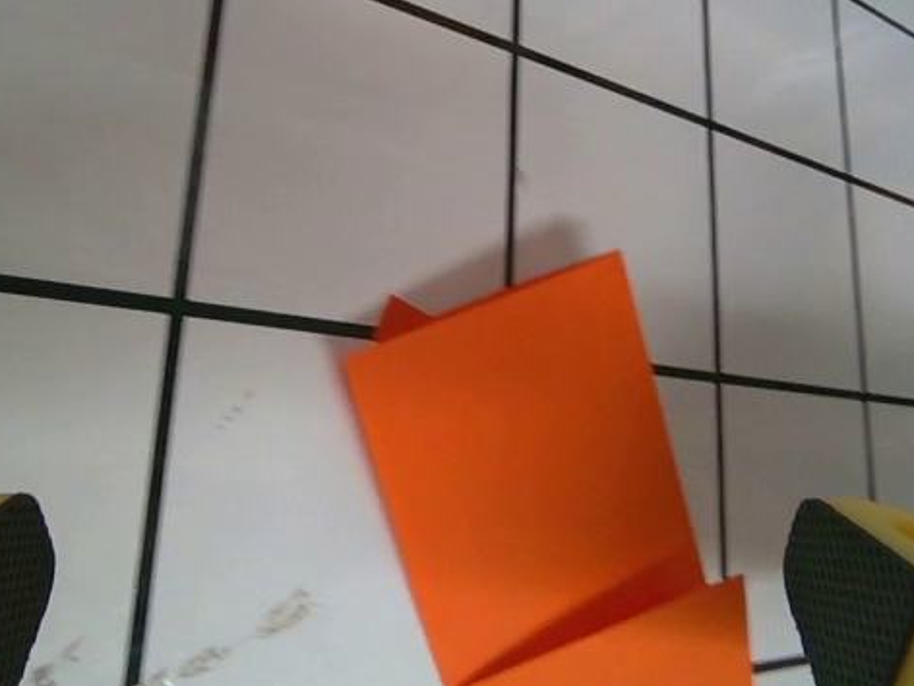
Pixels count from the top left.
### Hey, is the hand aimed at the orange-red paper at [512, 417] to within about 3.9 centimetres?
no

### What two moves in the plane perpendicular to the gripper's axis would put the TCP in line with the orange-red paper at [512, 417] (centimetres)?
right: 2.8 centimetres, then down: 6.8 centimetres

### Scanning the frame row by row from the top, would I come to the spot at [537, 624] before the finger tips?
no

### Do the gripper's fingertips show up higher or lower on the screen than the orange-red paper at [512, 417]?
lower

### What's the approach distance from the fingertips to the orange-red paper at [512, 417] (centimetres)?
10.8 centimetres

